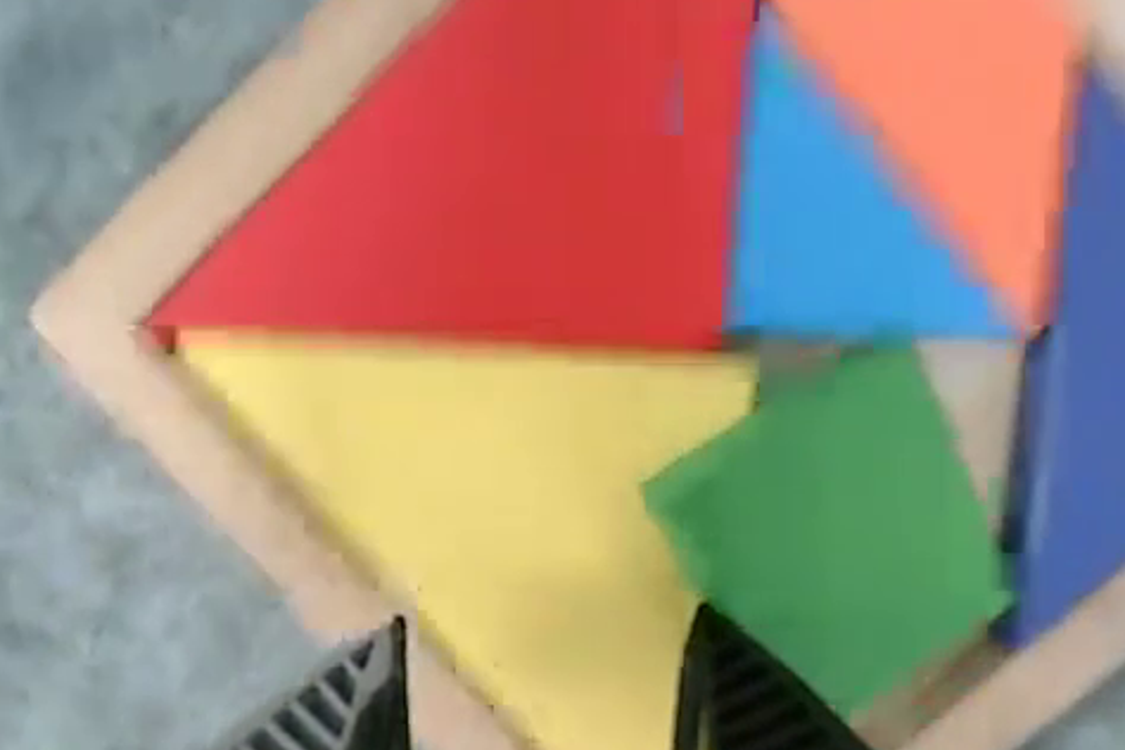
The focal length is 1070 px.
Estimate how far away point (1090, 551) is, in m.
0.121
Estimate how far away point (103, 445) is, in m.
0.128
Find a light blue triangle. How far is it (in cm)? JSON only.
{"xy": [841, 219], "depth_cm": 11.2}
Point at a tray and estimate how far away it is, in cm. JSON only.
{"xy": [105, 321], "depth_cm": 11.9}
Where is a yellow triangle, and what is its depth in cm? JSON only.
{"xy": [473, 468], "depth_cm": 12.2}
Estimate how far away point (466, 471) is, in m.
0.122
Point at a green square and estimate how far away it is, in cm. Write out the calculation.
Position in the image: (841, 528)
Opposite edges: (719, 608), (956, 446)
Span in the image = √((956 − 719)² + (608 − 446)²) = 287 px
True span ≈ 3.1 cm
Distance from the camera = focal length × true span ÷ span in the image = 1070 × 3.1 ÷ 287 = 11.6 cm
